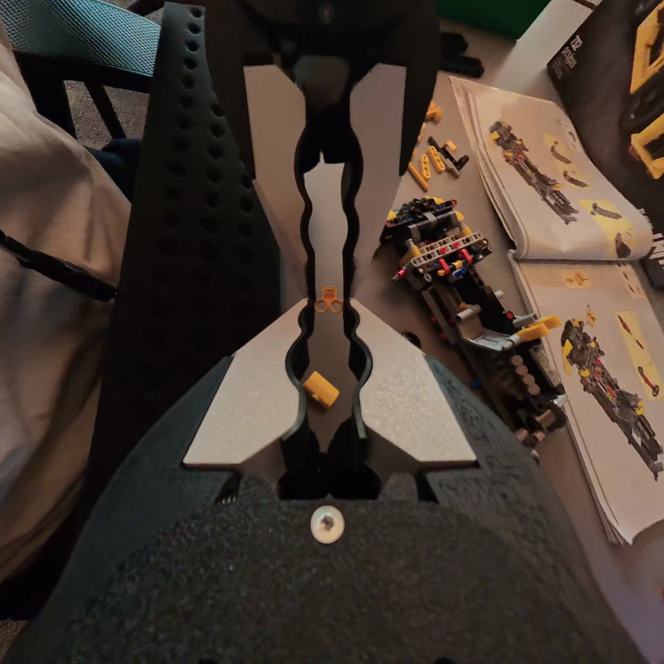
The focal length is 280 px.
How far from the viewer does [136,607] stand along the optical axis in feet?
0.134

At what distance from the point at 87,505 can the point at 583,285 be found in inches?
17.90

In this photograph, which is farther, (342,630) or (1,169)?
(1,169)

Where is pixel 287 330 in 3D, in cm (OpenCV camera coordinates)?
(-1.7, -0.1, 10.7)

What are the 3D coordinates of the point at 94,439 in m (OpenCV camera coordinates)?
(-0.124, 0.055, 0.146)

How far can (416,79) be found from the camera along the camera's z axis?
0.118 meters

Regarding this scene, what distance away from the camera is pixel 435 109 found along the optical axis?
12.70 inches

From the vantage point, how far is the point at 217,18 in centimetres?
10.7

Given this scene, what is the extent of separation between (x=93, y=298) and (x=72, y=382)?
53 mm

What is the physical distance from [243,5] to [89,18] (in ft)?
0.968

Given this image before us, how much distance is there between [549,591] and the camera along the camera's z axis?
0.139ft

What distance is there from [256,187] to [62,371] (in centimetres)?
15.2

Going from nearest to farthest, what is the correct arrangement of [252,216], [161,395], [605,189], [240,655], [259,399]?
[240,655] → [259,399] → [161,395] → [252,216] → [605,189]

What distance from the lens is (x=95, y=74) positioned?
257 mm

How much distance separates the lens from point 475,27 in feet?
1.365

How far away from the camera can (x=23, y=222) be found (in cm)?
15.2

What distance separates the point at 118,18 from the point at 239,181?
0.238 m

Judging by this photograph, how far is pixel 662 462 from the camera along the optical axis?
0.896 ft

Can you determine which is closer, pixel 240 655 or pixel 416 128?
pixel 240 655

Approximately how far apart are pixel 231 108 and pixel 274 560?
15.3cm

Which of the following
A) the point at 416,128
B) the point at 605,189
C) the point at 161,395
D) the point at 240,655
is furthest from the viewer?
the point at 605,189

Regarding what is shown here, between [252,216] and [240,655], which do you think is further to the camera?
[252,216]

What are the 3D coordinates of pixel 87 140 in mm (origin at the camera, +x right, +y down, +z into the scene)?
(-783, -613, 894)
